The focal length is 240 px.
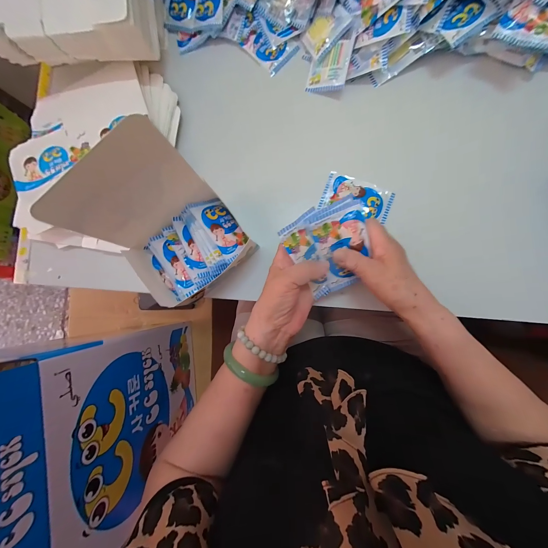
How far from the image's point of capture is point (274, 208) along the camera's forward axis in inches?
19.52

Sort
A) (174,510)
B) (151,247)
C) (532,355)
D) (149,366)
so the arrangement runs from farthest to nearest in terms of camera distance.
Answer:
1. (532,355)
2. (149,366)
3. (151,247)
4. (174,510)

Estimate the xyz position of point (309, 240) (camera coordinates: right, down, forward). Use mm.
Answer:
(44, -41, 290)

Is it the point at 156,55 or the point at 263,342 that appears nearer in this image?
the point at 263,342

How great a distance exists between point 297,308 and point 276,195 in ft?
0.952

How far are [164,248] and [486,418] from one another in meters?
0.454

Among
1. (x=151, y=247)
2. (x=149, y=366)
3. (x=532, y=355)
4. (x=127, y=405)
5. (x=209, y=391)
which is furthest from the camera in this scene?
(x=532, y=355)

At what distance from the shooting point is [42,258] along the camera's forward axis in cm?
42.4

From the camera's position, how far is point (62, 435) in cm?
28.3

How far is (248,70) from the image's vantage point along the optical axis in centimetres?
39.4

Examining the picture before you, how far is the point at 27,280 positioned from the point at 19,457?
0.308m

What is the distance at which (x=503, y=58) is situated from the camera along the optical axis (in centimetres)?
34.4

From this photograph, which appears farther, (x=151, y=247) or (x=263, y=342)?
(x=151, y=247)

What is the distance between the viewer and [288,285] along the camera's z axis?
0.847ft

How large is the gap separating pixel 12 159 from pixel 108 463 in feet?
1.672

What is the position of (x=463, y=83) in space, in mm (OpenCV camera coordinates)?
(296, -298, 368)

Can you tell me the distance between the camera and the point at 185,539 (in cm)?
19.2

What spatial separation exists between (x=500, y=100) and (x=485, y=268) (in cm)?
26.5

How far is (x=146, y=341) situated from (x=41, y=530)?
0.249 m

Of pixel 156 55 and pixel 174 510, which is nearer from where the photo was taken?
pixel 174 510

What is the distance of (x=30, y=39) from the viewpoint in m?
0.349

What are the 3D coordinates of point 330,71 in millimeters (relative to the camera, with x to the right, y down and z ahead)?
(87, -311, 361)

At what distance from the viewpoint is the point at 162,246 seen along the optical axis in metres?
0.343
